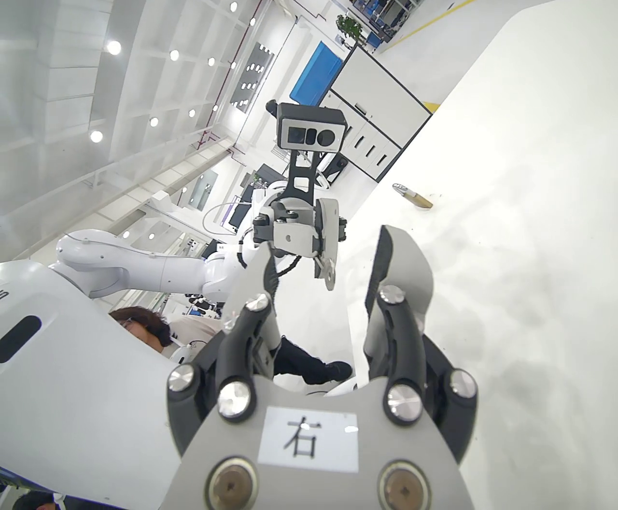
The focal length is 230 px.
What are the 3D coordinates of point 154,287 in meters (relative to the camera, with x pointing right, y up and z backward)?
(-0.347, -0.100, -0.499)

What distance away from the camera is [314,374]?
4.384 ft

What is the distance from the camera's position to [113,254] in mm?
454

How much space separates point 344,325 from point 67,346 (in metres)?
1.594

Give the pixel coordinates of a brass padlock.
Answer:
[411, 195]

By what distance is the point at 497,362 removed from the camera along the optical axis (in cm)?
19.1

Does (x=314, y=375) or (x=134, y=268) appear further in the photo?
(x=314, y=375)

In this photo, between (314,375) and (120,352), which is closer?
(120,352)

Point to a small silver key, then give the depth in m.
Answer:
[328, 276], 0.256 m

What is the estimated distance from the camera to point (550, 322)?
0.170 m

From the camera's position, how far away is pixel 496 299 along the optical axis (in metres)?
0.218

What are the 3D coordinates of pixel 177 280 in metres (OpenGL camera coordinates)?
(-0.297, -0.086, -0.506)

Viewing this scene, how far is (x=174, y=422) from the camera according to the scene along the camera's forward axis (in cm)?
6.8

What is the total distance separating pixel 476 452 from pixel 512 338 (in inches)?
3.85

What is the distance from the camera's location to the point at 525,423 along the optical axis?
0.152 metres

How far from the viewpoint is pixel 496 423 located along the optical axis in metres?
0.168

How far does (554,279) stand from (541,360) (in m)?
0.068

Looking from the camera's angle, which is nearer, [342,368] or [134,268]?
[134,268]

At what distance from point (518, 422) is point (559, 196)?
0.206 metres
